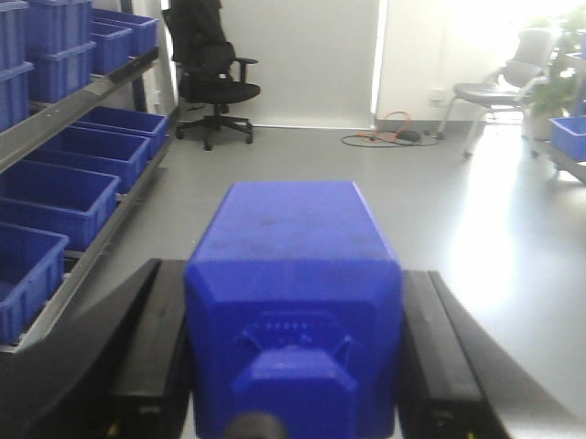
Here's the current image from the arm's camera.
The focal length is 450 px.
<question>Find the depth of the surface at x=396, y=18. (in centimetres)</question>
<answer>327.1 centimetres</answer>
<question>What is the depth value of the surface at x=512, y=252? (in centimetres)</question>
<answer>204.5 centimetres</answer>
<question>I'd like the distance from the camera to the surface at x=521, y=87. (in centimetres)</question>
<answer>314.7 centimetres</answer>
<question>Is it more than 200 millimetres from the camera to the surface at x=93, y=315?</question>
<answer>no</answer>
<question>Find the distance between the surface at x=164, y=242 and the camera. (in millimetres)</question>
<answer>2103 millimetres</answer>
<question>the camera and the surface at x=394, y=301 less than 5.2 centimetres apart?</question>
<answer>no</answer>
